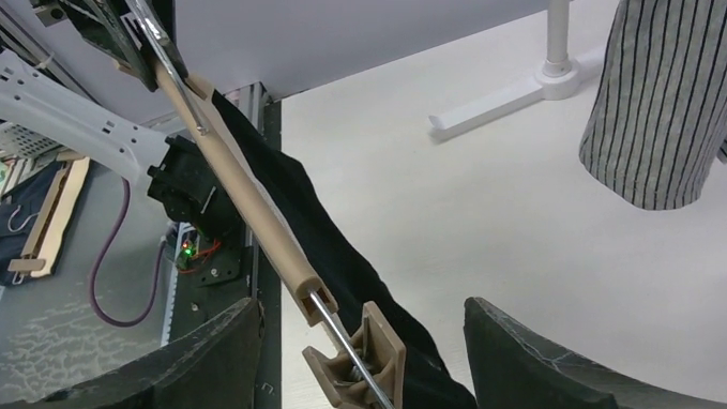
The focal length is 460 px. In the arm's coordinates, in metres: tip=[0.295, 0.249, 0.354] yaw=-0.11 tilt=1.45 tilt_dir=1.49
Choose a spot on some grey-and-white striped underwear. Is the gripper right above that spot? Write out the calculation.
Grey-and-white striped underwear: at (707, 76)
Spot straight below the gripper: (361, 306)
Gap right in the image: about 0.163 m
Gap up in the image: about 0.131 m
Image right, in the arm's axes = (cos(yaw), sin(yaw)) = (cos(-0.11), sin(-0.11)) = (0.994, -0.110)
Image up, in the arm's axes = (-sin(yaw), cos(yaw)) = (0.110, 0.994)
Move = gap right * image right + gap up * image up = 0.163 * (0.994, -0.110) + 0.131 * (0.110, 0.994) = (0.176, 0.112) m
Goal = tip + move = (0.295, 0.249) + (0.176, 0.112) = (0.471, 0.361) m
Length of the move = sqrt(0.176^2 + 0.112^2) = 0.209 m
Lined up (within 0.02 m)? 0.209 >= 0.02, so no
